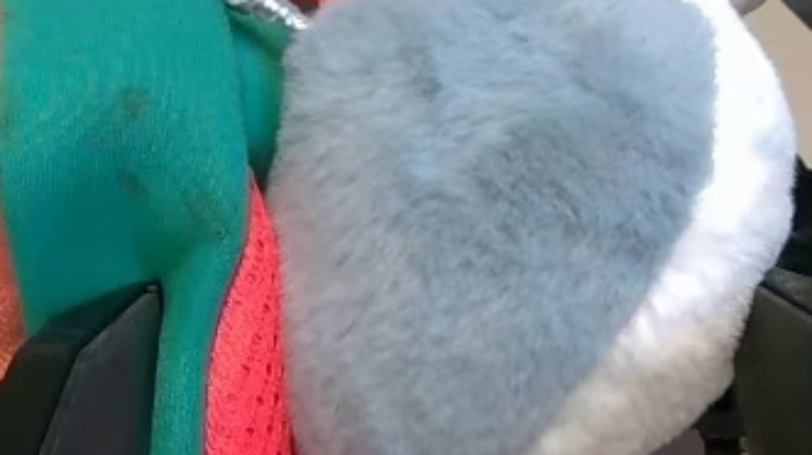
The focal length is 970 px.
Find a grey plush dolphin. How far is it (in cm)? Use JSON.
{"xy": [531, 228], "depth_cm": 11.2}
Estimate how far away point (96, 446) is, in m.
0.09
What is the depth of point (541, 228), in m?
0.11
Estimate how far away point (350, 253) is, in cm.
11.5
